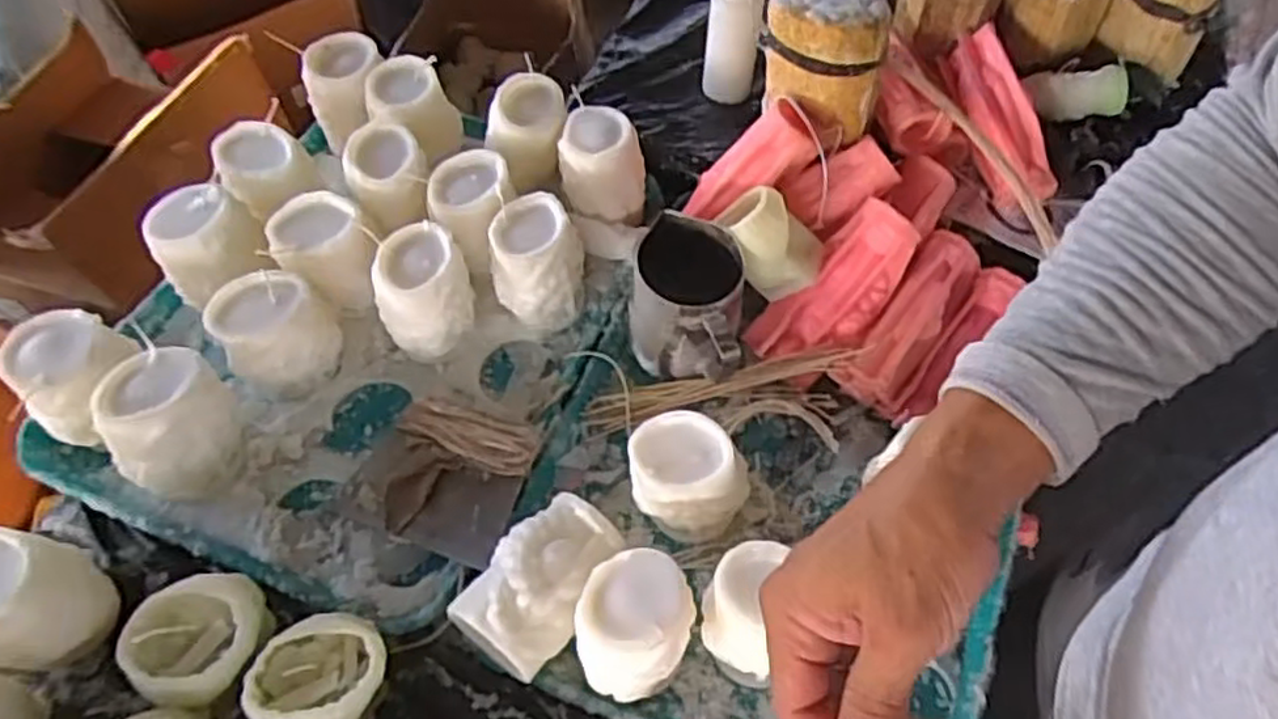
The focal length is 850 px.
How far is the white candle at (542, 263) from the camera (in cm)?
68.3
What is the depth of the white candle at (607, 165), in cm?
72.4
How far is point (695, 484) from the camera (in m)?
0.56
